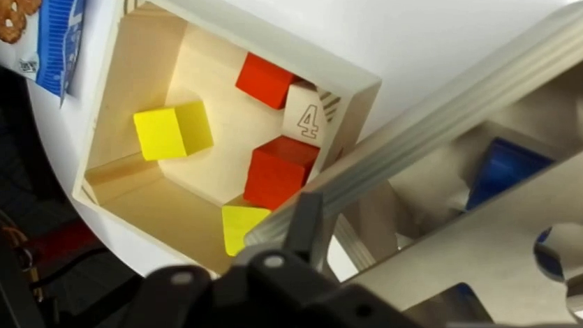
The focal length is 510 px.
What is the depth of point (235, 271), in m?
0.120
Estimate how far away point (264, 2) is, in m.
0.305
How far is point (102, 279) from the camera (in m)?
1.455
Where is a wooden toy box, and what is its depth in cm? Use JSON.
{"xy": [184, 37], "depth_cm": 32.1}
